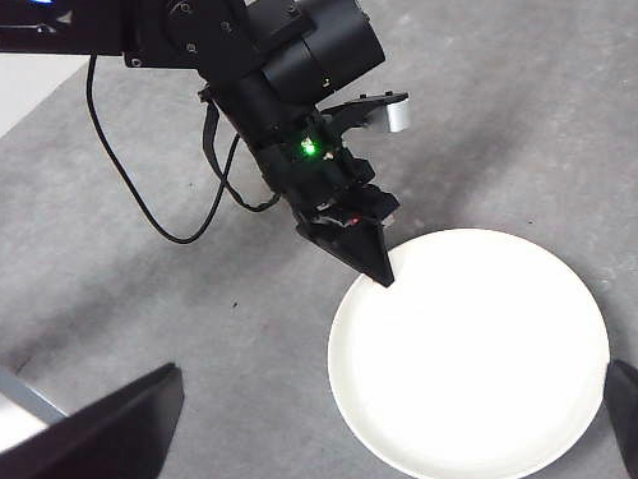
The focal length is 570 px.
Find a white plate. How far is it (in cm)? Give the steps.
Location: (468, 365)
Opposite edges: (328, 358), (608, 358)
Size in the image = 608 - 328 = 280 px
Real size ~ 20.8 cm
Depth = focal length * real size / size in the image = 570 * 20.8 / 280 = 42.3 cm
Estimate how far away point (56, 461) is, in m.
0.083
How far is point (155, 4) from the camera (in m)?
0.303
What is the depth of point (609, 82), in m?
0.587
